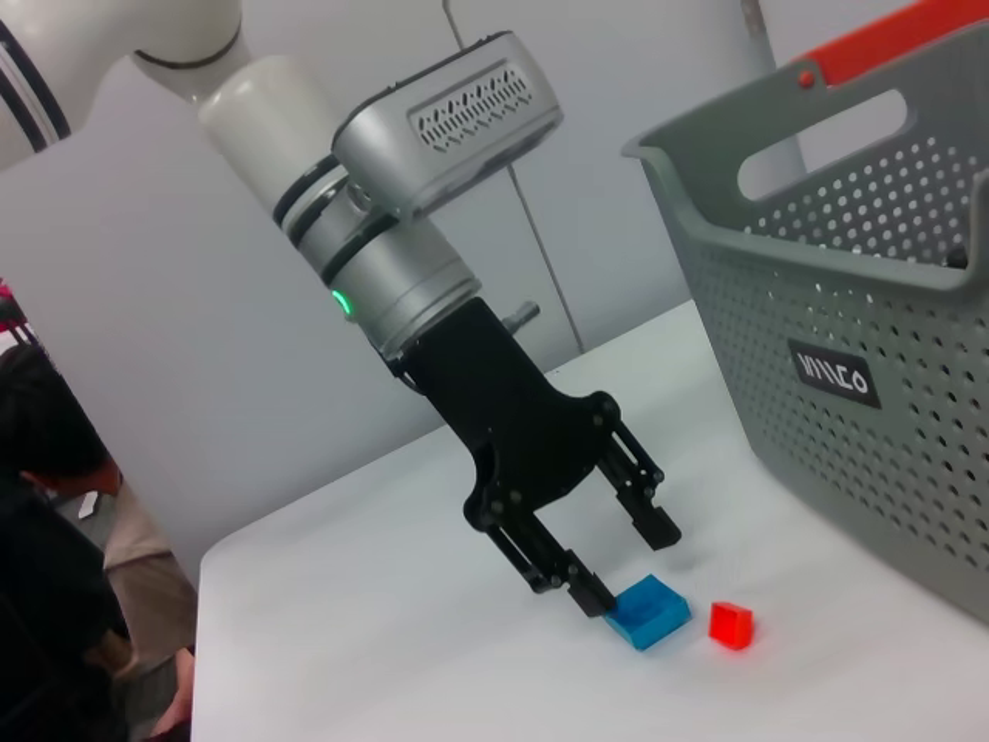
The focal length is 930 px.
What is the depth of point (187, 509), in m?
0.785
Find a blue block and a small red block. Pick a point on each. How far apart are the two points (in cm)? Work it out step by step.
Blue block: at (651, 611), depth ≈ 44.6 cm
Small red block: at (733, 622), depth ≈ 41.5 cm
Offset across the image ≈ 3.1 cm
Depth offset = 44.6 - 41.5 = 3.1 cm
Straight-line distance = √(offset across the image² + depth offset²) = √(3.1² + 3.1²) = 4.4 cm
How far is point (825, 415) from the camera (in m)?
0.407
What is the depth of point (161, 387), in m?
0.758
